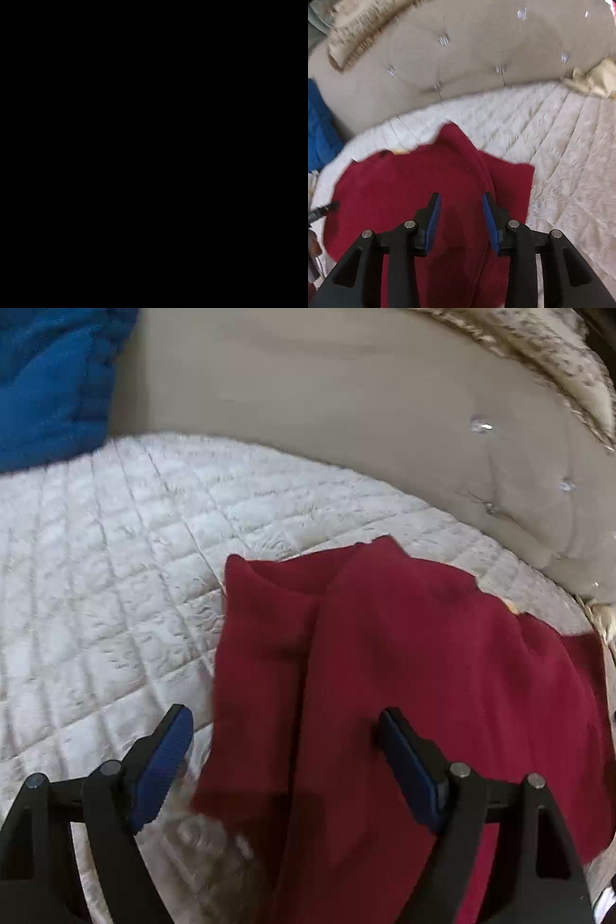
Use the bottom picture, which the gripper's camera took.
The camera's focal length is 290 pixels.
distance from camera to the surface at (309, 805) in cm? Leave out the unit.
9.4
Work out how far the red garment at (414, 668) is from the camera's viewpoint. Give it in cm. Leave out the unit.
13.7
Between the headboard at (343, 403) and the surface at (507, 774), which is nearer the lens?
surface at (507, 774)
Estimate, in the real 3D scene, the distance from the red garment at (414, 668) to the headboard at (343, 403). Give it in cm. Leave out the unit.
29.3
